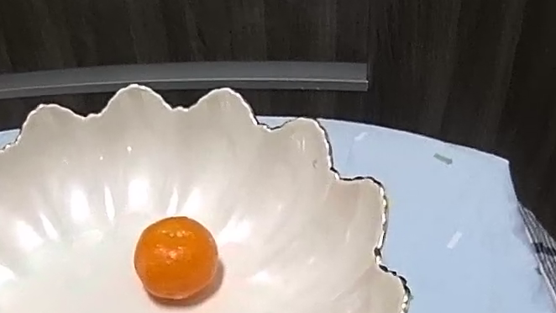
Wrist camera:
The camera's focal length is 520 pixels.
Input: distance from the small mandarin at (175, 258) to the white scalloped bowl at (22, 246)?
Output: 11.5 cm
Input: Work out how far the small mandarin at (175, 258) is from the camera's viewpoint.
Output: 26.7 cm
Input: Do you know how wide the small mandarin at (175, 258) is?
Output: 4.5 cm
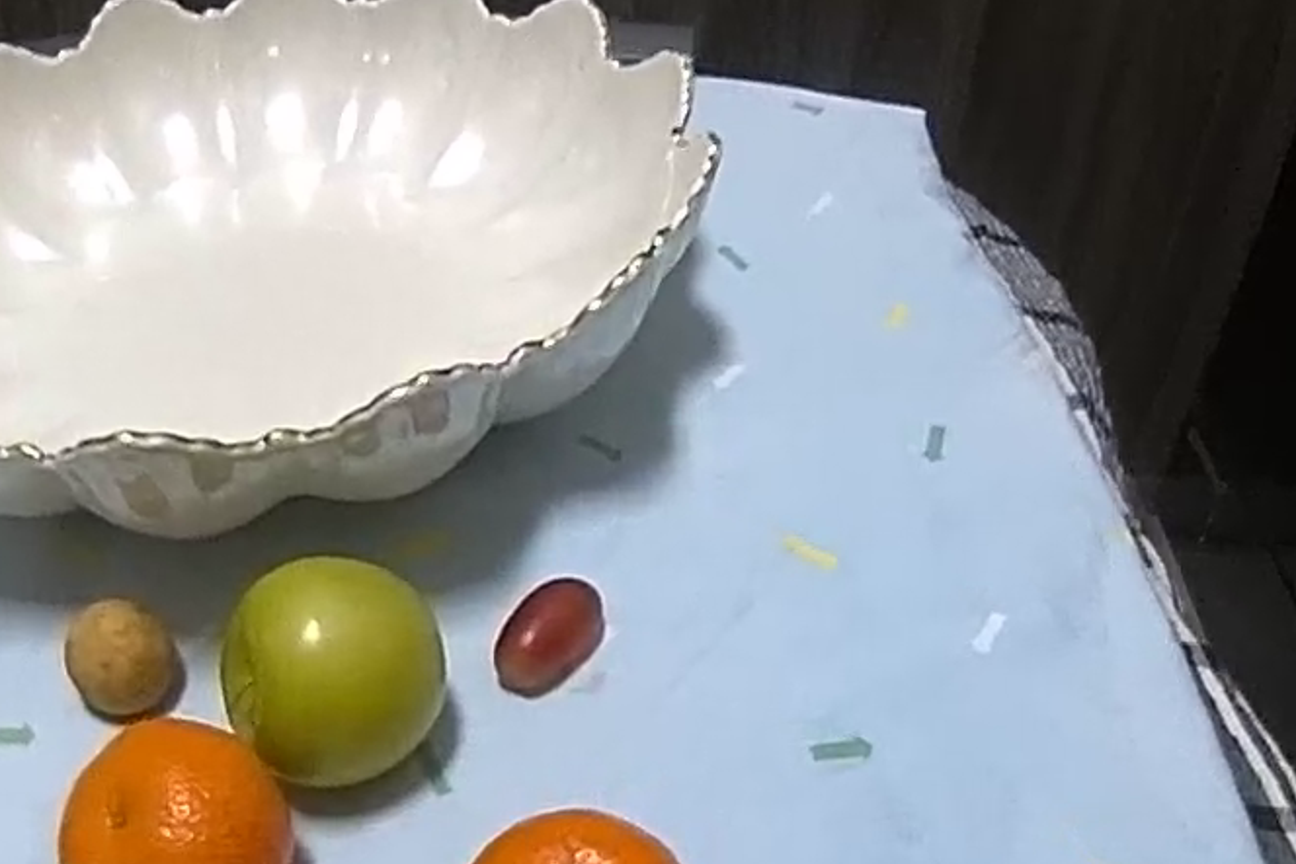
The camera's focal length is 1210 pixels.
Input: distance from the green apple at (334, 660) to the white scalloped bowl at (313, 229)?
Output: 22.7 cm
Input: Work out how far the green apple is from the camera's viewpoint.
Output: 22.9 cm
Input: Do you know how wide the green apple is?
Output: 4.6 cm
